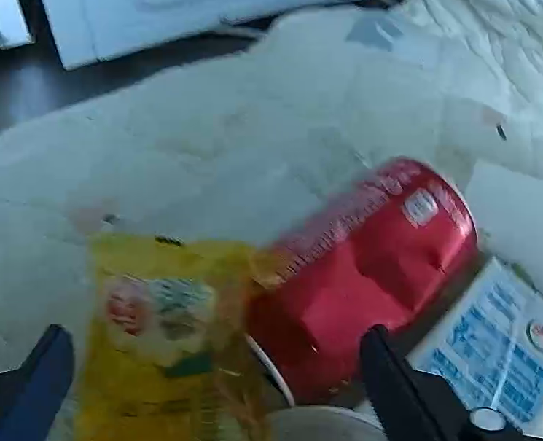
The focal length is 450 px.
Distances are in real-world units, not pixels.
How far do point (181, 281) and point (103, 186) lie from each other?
0.462ft

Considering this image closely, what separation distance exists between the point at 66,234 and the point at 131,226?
3.8 centimetres

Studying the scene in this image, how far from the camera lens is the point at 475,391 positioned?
0.151 meters

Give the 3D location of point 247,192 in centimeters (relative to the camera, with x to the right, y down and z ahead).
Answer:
(-1.4, -1.6, 25.4)

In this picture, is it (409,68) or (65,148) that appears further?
(409,68)

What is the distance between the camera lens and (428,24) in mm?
358

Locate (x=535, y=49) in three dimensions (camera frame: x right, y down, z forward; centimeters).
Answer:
(20.2, -12.4, 27.8)

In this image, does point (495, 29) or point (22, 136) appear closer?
point (22, 136)

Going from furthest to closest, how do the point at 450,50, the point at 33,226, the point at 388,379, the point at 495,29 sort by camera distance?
the point at 450,50
the point at 495,29
the point at 33,226
the point at 388,379

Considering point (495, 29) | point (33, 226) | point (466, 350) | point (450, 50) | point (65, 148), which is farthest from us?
point (450, 50)

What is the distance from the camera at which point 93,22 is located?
292 millimetres

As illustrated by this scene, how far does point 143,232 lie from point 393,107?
0.624 ft

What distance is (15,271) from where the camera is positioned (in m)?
0.213

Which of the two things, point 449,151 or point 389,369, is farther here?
point 449,151

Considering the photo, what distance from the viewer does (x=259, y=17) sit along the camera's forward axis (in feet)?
1.206

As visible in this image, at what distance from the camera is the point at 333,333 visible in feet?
0.494

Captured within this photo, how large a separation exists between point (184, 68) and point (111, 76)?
5.9 centimetres

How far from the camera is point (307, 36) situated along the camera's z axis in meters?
0.334

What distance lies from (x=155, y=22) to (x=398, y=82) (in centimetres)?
19.1

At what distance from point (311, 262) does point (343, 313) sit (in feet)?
0.070

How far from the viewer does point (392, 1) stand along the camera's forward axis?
42.2 cm

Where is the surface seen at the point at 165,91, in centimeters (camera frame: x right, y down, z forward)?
(-7.5, -9.3, 30.8)

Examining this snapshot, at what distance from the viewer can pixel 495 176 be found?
0.203 m
